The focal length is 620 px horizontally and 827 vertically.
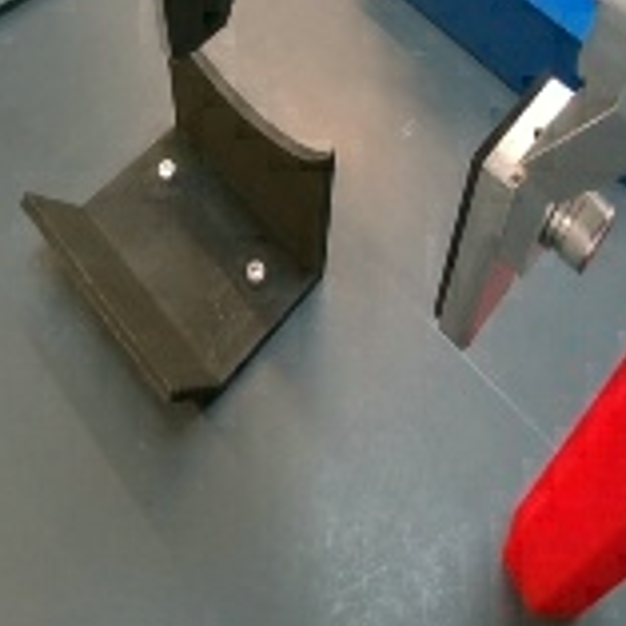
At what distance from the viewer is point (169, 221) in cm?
34.6

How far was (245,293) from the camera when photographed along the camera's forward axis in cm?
33.0

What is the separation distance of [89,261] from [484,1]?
272 mm

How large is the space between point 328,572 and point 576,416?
13.9 centimetres

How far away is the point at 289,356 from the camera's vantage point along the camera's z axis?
323 millimetres

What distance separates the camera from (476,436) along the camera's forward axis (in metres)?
0.311

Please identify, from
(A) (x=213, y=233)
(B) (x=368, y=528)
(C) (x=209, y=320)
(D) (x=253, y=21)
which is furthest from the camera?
(D) (x=253, y=21)

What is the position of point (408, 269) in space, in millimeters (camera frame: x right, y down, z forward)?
(53, -19, 350)

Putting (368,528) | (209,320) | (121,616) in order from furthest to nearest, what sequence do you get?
(209,320) → (368,528) → (121,616)

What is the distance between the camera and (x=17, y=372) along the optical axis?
0.311 m

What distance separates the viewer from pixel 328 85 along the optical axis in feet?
1.328

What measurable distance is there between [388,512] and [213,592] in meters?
0.084

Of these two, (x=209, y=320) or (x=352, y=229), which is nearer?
(x=209, y=320)

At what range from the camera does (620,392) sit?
193mm

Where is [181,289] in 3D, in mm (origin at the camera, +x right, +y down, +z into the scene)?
(-70, -10, 329)

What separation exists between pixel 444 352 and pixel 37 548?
0.209 m

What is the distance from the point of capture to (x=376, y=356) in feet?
1.069

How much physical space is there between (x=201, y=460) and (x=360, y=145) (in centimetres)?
17.8

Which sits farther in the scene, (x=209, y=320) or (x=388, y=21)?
(x=388, y=21)

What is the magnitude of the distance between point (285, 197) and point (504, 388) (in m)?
0.134

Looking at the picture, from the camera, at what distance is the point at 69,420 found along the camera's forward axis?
30.3 centimetres

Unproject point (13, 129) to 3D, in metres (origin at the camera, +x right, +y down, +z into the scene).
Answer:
(-0.187, -0.086, 0.377)

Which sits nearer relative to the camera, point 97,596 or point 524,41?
point 97,596
